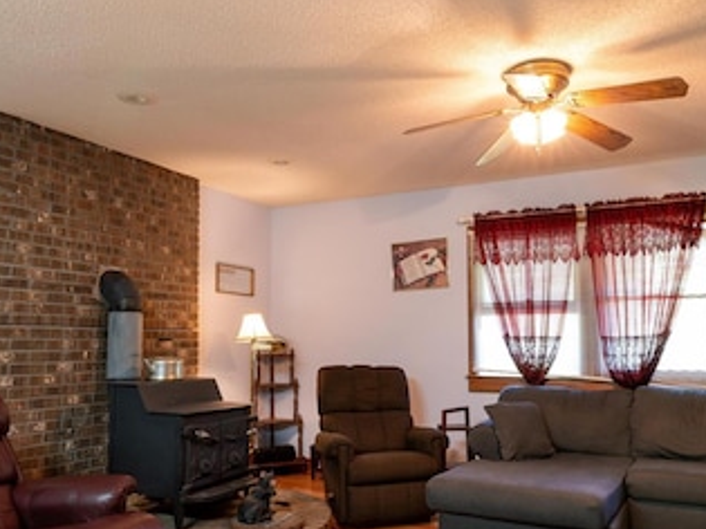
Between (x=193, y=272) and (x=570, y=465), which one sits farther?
(x=193, y=272)

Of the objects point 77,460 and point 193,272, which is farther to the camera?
point 193,272

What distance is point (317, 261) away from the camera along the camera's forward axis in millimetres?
5496

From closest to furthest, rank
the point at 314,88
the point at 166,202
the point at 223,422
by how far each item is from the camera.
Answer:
1. the point at 314,88
2. the point at 223,422
3. the point at 166,202

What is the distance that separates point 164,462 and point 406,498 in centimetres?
151

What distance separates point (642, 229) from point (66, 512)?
3.88 meters

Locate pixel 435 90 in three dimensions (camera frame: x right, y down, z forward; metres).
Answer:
(0.43, -0.87, 3.08)

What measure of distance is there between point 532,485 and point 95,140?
3379 millimetres

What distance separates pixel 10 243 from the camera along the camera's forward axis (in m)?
3.51

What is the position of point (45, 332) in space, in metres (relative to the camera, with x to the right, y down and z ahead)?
(-1.82, 0.43, 3.65)

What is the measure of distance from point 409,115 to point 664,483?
8.20ft

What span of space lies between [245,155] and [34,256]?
1449 mm

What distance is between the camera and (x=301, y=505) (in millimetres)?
3758

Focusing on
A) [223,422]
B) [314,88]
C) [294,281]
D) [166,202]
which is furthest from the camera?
[294,281]

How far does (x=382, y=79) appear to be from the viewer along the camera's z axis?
295cm

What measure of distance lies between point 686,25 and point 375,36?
4.16 ft

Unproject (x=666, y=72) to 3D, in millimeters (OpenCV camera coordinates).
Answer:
(1507, -906, 2817)

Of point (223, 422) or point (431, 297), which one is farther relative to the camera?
point (431, 297)

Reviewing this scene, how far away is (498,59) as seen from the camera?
8.99 ft

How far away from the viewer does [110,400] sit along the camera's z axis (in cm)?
377

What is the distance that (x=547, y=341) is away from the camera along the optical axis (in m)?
4.37

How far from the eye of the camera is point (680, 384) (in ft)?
13.3

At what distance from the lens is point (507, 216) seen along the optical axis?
459cm
